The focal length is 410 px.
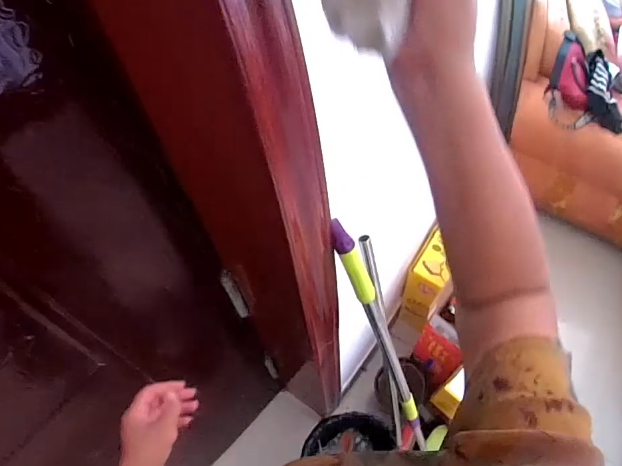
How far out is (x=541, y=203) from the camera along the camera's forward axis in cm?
134.6

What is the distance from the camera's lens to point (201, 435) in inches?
44.50

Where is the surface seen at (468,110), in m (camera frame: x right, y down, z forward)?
(0.096, -0.068, 0.222)

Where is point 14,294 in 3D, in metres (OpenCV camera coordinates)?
(-0.347, 0.080, 0.392)

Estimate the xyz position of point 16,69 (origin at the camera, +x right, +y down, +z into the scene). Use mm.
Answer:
(-265, -157, 286)

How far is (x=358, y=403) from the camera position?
4.502 ft

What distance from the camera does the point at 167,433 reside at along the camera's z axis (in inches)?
15.26

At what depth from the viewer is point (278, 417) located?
1413 millimetres

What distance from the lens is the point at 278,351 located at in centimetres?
116.3

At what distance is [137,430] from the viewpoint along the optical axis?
0.376 meters

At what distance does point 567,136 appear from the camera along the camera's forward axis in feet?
4.082

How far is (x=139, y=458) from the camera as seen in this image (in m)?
0.355
